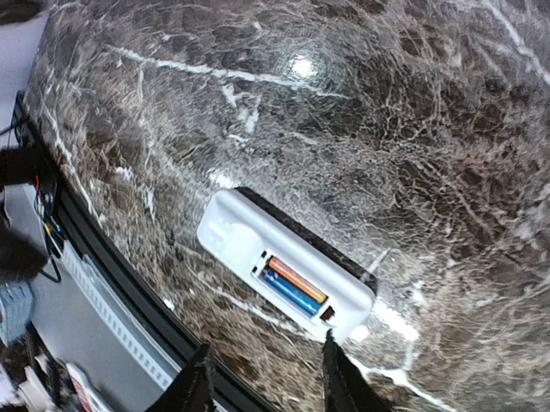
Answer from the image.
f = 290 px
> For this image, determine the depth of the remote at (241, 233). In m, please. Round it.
Approximately 0.19 m
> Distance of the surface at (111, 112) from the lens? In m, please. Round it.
Approximately 0.27 m
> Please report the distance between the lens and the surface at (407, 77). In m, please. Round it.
Approximately 0.15 m
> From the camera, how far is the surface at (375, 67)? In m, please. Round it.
Approximately 0.16 m
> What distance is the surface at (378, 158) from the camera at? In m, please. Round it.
Approximately 0.17 m
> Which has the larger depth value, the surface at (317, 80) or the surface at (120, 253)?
The surface at (120, 253)
